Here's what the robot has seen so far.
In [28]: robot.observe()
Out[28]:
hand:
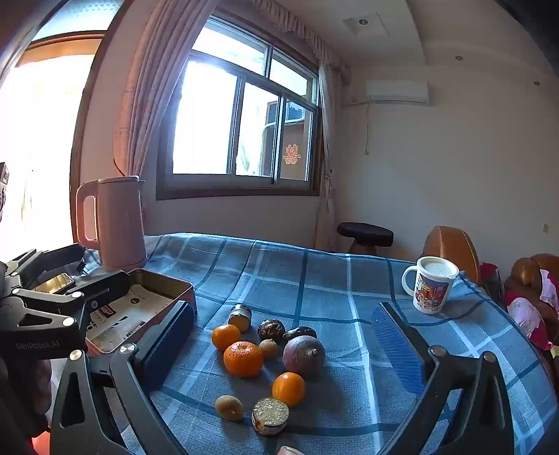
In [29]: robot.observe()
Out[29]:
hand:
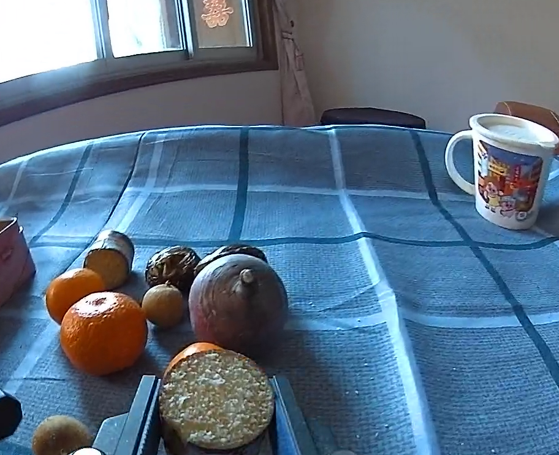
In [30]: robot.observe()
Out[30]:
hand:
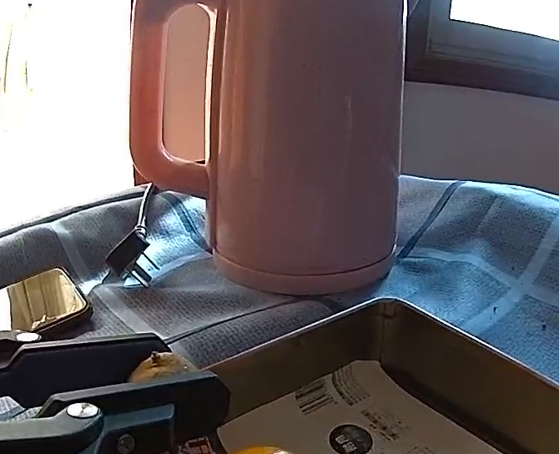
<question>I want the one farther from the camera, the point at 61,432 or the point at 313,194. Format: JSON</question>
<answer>{"estimate": "point at 313,194"}</answer>
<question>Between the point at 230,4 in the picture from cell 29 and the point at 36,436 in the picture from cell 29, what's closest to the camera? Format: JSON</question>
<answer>{"estimate": "point at 36,436 in the picture from cell 29"}</answer>
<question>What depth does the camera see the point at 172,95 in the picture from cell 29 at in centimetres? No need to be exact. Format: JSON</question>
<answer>{"estimate_cm": 163}</answer>
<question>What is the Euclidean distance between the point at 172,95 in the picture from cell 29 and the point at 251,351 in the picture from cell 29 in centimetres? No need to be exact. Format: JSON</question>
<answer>{"estimate_cm": 168}</answer>
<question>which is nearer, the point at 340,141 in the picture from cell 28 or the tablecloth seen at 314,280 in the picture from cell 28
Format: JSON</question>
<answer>{"estimate": "tablecloth seen at 314,280 in the picture from cell 28"}</answer>
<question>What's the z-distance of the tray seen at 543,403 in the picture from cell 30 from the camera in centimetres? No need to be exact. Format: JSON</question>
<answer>{"estimate_cm": 17}</answer>
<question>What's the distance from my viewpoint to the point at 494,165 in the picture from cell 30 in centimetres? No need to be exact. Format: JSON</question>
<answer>{"estimate_cm": 114}</answer>
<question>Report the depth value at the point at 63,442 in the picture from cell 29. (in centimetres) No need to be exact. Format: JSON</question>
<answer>{"estimate_cm": 11}</answer>
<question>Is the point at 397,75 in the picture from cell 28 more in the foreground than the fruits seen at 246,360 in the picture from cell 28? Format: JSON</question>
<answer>{"estimate": false}</answer>
